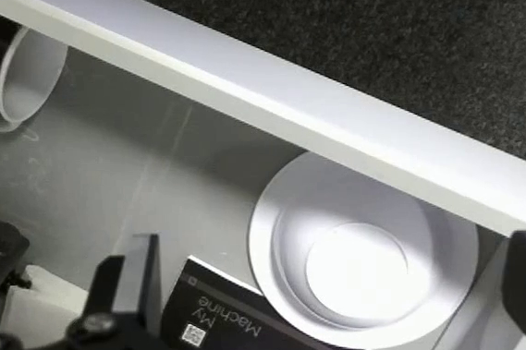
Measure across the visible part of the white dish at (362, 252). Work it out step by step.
Real span: about 16.4 cm
Opposite edges: (251, 217), (456, 307)
Apparent span = sqrt((456 - 251)^2 + (307 - 217)^2) = 224 px
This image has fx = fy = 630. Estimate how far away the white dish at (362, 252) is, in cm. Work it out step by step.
Depth = focal length * real span / apparent span = 630 * 16.4 / 224 = 46.1 cm
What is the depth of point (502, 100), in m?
1.083
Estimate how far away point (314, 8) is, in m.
1.118
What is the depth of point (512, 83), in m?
1.072
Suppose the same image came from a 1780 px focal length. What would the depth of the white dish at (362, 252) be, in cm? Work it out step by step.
Depth = focal length * real span / apparent span = 1780 * 16.4 / 224 = 130.3 cm
